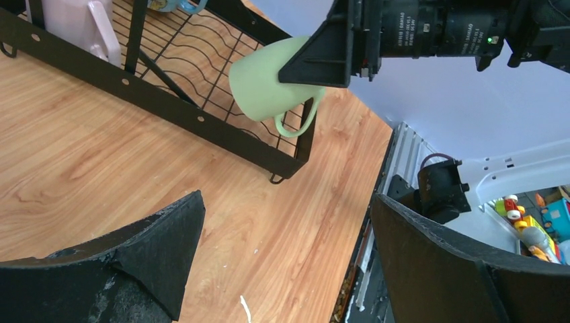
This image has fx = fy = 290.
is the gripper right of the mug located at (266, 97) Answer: yes
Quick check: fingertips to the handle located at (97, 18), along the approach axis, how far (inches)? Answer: 9.3
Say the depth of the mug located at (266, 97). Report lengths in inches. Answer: 12.9
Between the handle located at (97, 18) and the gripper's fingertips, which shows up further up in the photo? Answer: the handle located at (97, 18)
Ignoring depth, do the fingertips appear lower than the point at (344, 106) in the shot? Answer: yes
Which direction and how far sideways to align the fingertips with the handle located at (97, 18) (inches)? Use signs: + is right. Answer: -8.2
